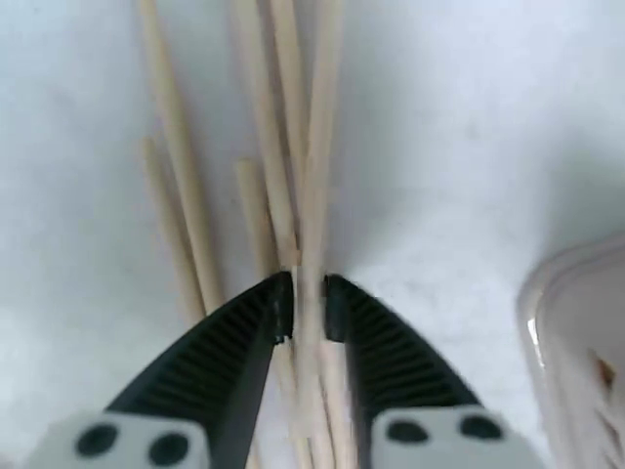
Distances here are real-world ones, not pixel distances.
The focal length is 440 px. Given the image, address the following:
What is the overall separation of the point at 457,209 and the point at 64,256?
0.112 m

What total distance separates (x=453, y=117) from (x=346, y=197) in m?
0.036

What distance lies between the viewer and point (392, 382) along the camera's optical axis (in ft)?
0.294

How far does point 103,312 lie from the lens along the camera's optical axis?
130 millimetres

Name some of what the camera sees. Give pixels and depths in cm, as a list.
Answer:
- single wooden chopstick (314, 146): 11.9 cm

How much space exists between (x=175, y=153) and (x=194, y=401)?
6.4 centimetres

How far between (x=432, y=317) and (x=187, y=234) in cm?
7.7

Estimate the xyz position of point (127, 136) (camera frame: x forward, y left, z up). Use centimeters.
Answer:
(11.7, 5.1, 2.6)

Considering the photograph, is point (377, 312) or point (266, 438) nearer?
point (377, 312)

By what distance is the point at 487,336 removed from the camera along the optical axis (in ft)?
0.448

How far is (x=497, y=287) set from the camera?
0.433 ft

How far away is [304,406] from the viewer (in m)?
0.142

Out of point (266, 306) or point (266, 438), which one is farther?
point (266, 438)

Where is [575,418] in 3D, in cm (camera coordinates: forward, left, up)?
(13.6, -7.8, -5.6)

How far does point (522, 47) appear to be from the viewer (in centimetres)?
11.4

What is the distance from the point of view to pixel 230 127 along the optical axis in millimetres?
117

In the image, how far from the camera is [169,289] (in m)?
0.129
